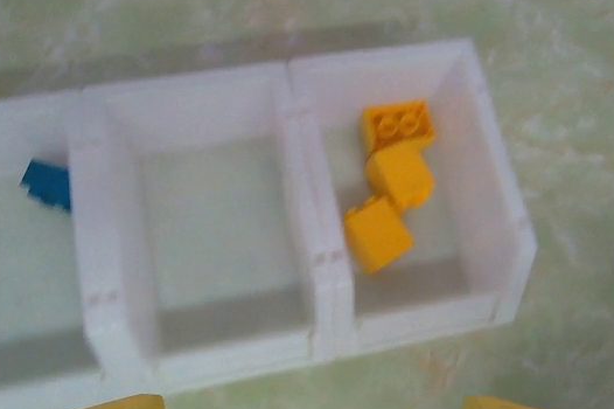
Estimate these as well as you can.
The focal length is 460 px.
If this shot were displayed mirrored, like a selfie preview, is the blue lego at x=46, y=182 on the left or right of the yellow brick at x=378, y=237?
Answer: right
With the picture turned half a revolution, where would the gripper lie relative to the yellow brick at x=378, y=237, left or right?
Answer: right
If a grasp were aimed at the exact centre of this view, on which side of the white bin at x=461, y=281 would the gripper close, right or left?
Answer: left
